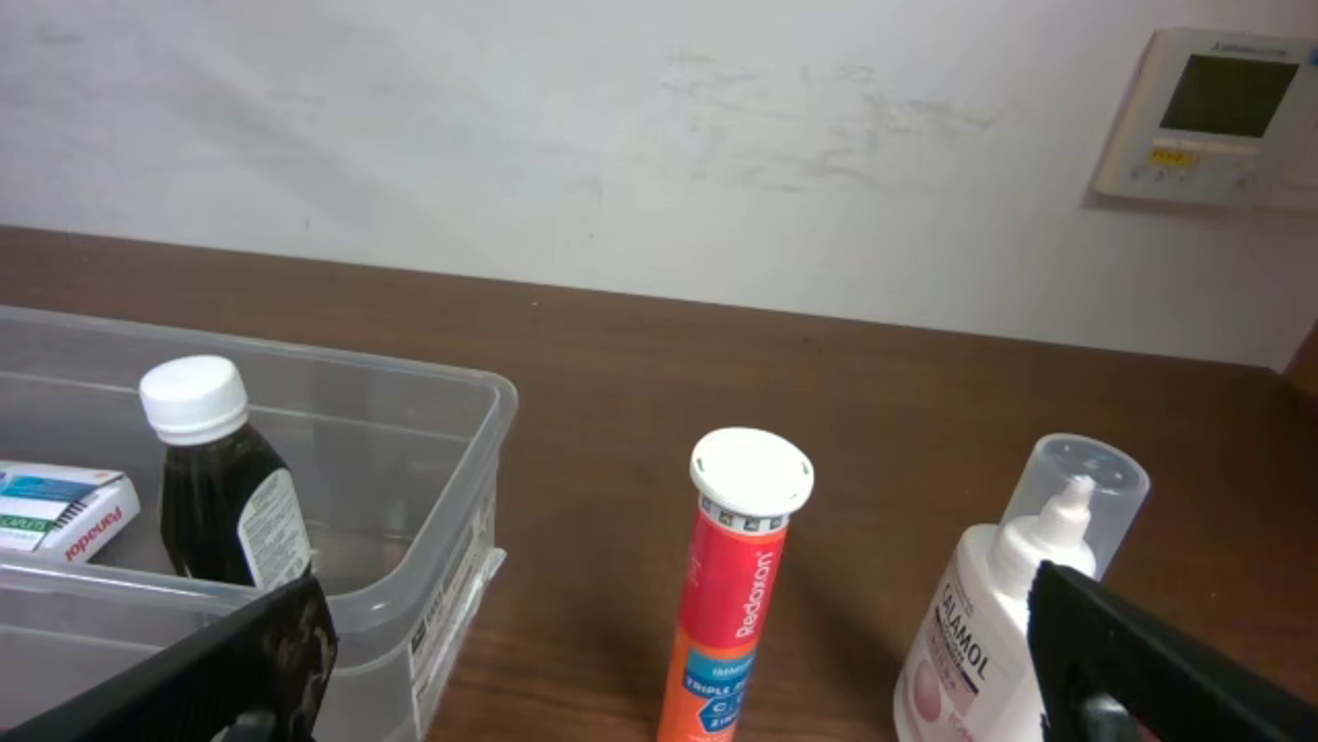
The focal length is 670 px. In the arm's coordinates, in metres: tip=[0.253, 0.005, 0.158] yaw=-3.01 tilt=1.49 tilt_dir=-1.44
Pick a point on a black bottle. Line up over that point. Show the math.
Black bottle: pixel (231, 514)
Going straight down, the gripper lands: below the image
Offset right in the image ≈ -0.147 m
Offset up in the image ≈ 0.120 m
Image right, in the arm's axes = (cos(yaw), sin(yaw)) = (cos(-3.01), sin(-3.01)) = (-0.991, -0.131)
Image up, in the arm's axes = (-sin(yaw), cos(yaw)) = (0.131, -0.991)
Move = offset right × image right + offset up × image up = -0.147 × (-0.991, -0.131) + 0.120 × (0.131, -0.991) = (0.161, -0.100) m
Goal = tip + move = (0.253, 0.005) + (0.161, -0.100) = (0.414, -0.095) m
Distance to move = √(0.161² + (-0.100)²) = 0.190 m
Already lined up (within 0.02 m)? 0.190 ≥ 0.02, so no
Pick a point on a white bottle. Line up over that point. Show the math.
White bottle: pixel (968, 699)
Going straight down, the gripper lands: below the image
Offset right in the image ≈ 0.115 m
Offset up in the image ≈ 0.074 m
Image right, in the arm's axes = (cos(yaw), sin(yaw)) = (cos(-3.01), sin(-3.01)) = (-0.991, -0.131)
Image up, in the arm's axes = (-sin(yaw), cos(yaw)) = (0.131, -0.991)
Move = offset right × image right + offset up × image up = 0.115 × (-0.991, -0.131) + 0.074 × (0.131, -0.991) = (-0.104, -0.088) m
Goal = tip + move = (0.253, 0.005) + (-0.104, -0.088) = (0.149, -0.083) m
Distance to move = √((-0.104)² + (-0.088)²) = 0.136 m
Already lined up (within 0.02 m)? 0.136 ≥ 0.02, so no
